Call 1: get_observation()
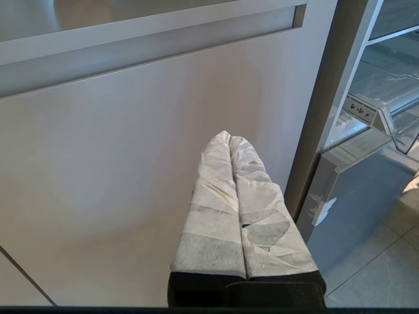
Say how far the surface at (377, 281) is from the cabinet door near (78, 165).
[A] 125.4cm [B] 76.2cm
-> [A]
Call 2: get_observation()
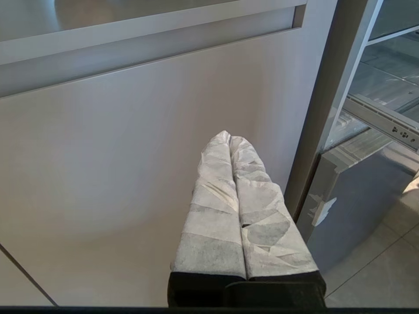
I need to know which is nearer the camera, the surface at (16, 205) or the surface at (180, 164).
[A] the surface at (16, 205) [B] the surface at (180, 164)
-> [A]
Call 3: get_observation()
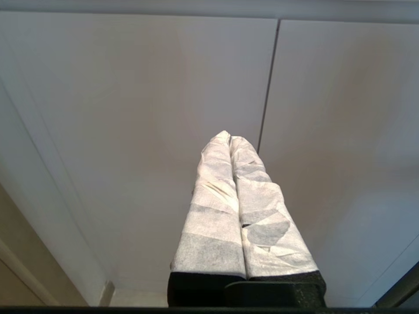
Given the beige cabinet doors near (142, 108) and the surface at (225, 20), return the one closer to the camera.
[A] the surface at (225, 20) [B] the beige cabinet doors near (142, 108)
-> [A]
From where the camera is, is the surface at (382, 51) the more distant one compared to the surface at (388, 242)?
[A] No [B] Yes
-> [A]
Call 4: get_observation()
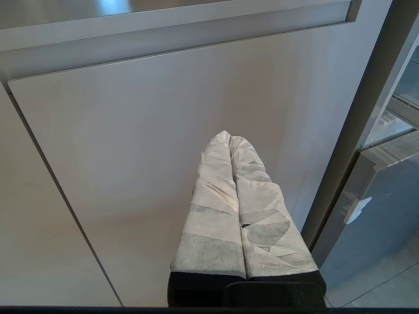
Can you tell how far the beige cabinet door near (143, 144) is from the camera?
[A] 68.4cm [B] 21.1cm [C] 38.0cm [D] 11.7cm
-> [C]
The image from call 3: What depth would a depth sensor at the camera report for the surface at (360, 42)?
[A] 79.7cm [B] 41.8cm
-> [B]
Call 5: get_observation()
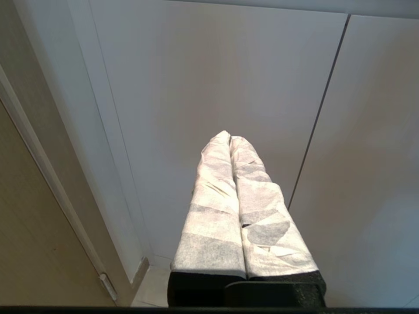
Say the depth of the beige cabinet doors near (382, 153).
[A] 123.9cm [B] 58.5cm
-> [B]
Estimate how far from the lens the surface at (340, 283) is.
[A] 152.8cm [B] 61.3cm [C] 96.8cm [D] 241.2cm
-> [C]
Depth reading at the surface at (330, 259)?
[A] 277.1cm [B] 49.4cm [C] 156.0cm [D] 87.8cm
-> [D]
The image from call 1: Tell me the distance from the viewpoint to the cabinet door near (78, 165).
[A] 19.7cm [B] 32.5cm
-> [B]
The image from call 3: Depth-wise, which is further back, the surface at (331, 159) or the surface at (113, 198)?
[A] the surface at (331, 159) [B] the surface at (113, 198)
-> [B]
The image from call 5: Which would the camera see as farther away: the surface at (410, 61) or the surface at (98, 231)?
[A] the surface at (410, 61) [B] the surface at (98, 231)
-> [B]
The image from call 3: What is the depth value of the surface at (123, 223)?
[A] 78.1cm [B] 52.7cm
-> [A]
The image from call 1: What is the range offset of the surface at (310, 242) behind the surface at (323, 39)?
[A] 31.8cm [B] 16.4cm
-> [A]
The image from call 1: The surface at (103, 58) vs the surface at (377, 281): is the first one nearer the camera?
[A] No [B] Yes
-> [B]
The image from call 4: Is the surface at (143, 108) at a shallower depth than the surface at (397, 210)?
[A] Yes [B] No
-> [A]
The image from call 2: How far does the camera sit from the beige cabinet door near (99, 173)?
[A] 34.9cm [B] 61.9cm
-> [A]
